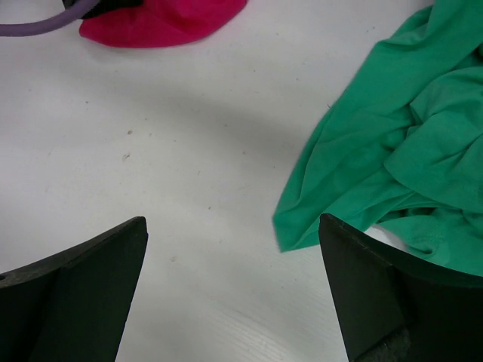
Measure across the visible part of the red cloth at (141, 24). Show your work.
Physical size: about 16.6 cm
Edge pixels: (81, 24), (223, 24)
Apparent size = 223 - 81 = 142 px
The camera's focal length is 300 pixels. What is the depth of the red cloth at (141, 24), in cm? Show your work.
Distance from the camera = focal length * physical size / apparent size = 300 * 16.6 / 142 = 35.1 cm
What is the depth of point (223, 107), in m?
0.309
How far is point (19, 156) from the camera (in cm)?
34.6
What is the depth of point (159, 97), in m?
0.325
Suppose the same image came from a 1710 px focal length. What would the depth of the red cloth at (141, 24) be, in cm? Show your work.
Distance from the camera = focal length * physical size / apparent size = 1710 * 16.6 / 142 = 199.9 cm
